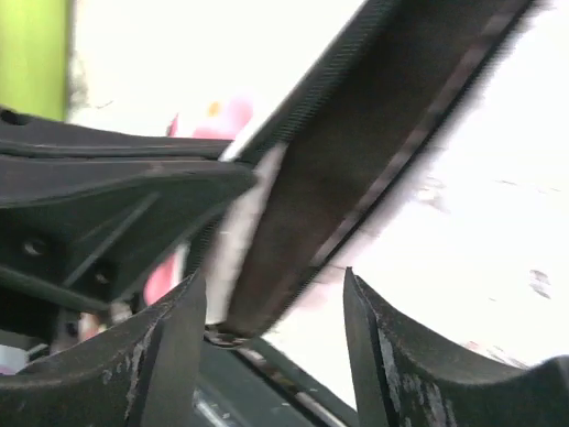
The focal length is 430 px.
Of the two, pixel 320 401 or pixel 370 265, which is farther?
pixel 320 401

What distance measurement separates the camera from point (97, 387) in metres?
0.07

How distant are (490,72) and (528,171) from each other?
43 mm

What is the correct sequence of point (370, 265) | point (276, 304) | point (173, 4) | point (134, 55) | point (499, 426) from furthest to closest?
1. point (134, 55)
2. point (173, 4)
3. point (276, 304)
4. point (370, 265)
5. point (499, 426)

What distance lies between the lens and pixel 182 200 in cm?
15.9

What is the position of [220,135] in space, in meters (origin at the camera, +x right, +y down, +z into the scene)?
(-0.028, -0.034, 0.194)

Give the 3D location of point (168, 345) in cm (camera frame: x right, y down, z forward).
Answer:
(-2.8, 3.2, 10.5)

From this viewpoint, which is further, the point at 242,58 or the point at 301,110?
the point at 242,58

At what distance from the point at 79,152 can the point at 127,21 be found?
0.23 m

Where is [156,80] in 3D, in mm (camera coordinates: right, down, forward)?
(-93, -96, 318)

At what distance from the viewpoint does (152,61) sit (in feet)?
1.04

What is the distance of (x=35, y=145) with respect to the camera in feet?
0.45

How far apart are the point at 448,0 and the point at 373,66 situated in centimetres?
3.7

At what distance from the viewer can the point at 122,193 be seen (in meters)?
0.15

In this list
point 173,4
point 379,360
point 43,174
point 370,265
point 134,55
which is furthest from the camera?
point 134,55

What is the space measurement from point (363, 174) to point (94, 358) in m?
0.15

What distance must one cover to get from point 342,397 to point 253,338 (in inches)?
2.88

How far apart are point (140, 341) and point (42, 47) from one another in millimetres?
364

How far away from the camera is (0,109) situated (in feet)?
0.46

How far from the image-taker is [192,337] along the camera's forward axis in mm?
129

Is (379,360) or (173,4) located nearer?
(379,360)

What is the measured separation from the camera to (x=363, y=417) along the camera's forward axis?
0.372 feet

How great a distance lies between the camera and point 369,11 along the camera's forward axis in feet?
0.41
